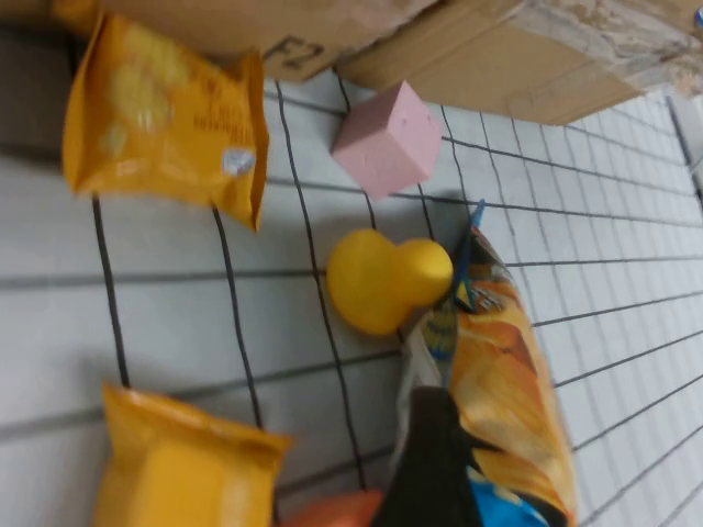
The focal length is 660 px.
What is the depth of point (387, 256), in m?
0.289
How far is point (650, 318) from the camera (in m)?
0.563
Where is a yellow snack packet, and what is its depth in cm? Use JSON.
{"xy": [187, 467], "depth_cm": 18.9}
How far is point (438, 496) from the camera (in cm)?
8.0
